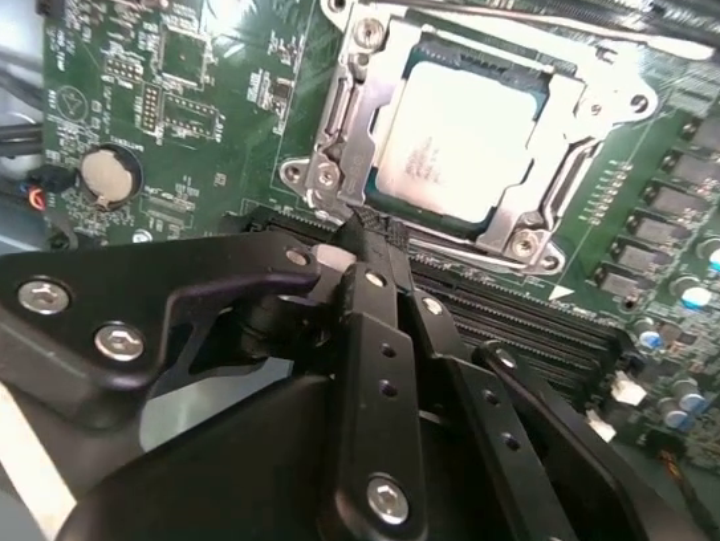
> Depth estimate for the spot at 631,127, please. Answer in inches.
roughly 6.3 in
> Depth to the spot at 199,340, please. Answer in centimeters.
roughly 9.5 cm
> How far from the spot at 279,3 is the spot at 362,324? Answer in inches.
roughly 4.5 in
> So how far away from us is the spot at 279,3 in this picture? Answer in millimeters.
roughly 159 mm
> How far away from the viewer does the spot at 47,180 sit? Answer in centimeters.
roughly 18.5 cm
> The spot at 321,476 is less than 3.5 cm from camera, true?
no
